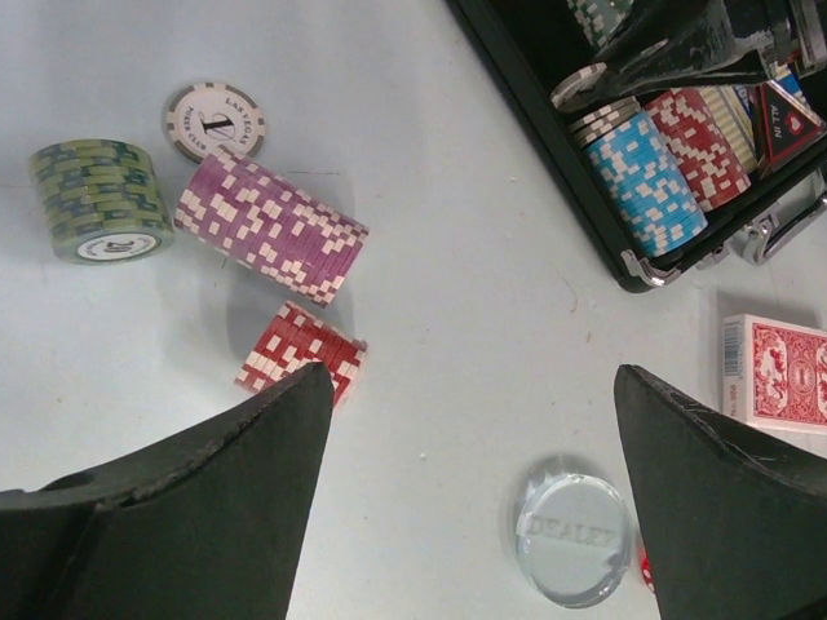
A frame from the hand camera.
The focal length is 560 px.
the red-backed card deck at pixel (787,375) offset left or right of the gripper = 7.5 inches to the right.
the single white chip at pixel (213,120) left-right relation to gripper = Left.
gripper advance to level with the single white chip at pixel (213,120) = 5.6 inches.
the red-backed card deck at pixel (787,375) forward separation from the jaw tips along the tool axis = 3.9 inches.
